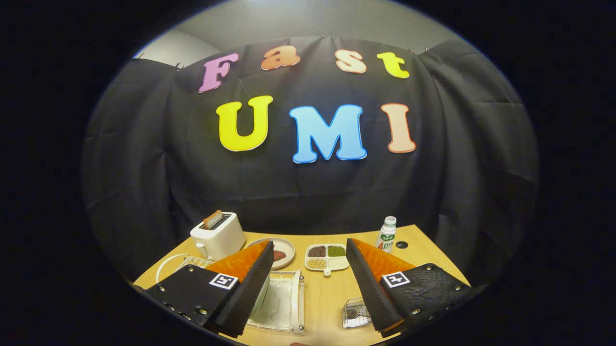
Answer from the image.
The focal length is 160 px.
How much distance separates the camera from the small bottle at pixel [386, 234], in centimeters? roughly 41.2 cm
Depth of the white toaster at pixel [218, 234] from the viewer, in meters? roughly 0.424 m
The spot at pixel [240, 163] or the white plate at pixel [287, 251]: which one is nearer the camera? the white plate at pixel [287, 251]
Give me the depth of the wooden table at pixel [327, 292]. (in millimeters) roughly 334 mm
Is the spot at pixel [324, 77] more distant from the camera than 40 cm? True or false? true
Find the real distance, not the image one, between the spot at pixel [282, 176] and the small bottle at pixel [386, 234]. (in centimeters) roughly 51.4 cm
